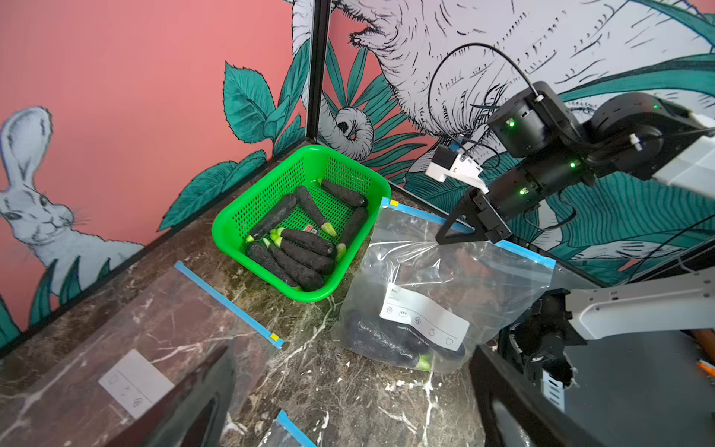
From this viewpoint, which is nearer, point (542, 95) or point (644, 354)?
point (542, 95)

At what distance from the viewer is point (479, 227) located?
0.331m

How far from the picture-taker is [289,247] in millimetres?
552

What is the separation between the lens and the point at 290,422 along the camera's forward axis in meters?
0.391

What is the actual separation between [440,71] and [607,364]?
731mm

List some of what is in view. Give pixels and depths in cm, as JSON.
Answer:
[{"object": "dark eggplant", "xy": [386, 340], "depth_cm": 45.0}]

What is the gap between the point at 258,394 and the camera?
0.409 m

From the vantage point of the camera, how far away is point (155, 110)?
459 millimetres

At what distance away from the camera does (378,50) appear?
666 millimetres

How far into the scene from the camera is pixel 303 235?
1.862 feet

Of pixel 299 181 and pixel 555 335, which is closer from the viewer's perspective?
pixel 555 335

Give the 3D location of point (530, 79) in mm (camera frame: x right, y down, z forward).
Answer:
(385, -274, 535)

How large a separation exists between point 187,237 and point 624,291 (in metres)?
0.793

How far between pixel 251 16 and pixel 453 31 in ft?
1.447

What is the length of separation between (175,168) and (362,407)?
1.905 feet

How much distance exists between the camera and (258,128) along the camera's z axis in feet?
2.319

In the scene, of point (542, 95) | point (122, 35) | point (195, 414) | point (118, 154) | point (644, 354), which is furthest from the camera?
point (644, 354)

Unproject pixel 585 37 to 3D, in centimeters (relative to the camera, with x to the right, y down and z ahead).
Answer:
(43.3, -31.0, 46.0)
